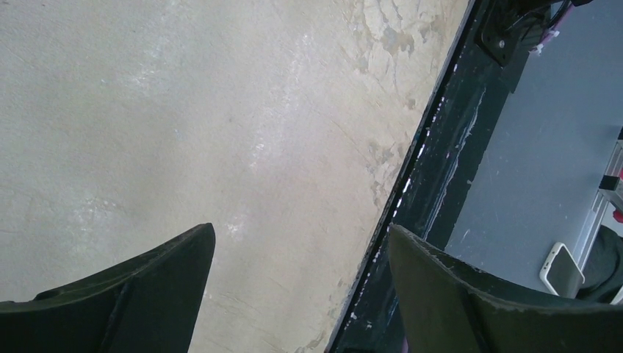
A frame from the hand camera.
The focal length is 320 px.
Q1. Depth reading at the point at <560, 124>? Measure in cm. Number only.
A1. 53.3

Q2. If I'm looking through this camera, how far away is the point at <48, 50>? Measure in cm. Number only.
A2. 20.6

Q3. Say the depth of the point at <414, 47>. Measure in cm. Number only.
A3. 35.9

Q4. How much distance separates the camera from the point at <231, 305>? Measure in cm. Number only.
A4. 29.9

